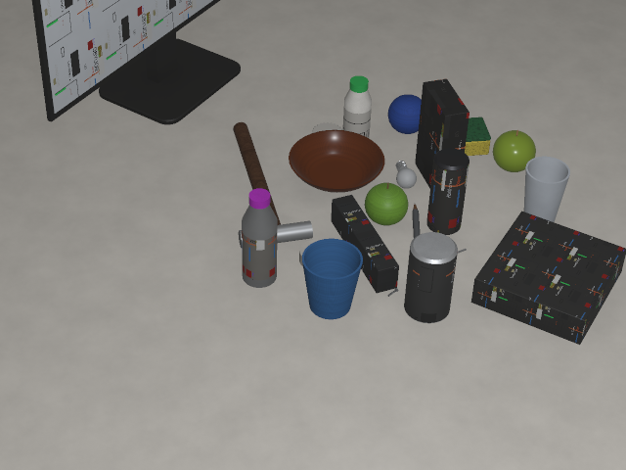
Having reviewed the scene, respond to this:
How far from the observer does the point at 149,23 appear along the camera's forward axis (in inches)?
85.51

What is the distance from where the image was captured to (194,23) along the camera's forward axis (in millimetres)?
2453

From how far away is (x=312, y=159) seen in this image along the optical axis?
84.13 inches

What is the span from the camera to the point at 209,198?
6.782 feet

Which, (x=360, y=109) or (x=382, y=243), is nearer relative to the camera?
(x=382, y=243)

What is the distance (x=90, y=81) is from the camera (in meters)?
2.094

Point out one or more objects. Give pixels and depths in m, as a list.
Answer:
- box [439, 124]: 2.006 m
- can [430, 277]: 1.805 m

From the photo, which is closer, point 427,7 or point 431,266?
point 431,266

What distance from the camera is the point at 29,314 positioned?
1.860m

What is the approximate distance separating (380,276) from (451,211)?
0.563 ft

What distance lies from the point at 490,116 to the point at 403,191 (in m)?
0.327

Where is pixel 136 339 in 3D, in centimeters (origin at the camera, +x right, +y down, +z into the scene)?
(-24.7, 14.6, 182.9)

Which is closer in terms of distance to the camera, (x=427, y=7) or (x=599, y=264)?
(x=599, y=264)

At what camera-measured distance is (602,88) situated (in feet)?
7.639

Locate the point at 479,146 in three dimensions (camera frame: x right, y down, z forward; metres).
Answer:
(0.275, -0.146, 2.156)

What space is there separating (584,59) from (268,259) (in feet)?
2.759

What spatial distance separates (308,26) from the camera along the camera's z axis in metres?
2.456

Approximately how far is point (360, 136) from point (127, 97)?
16.42 inches
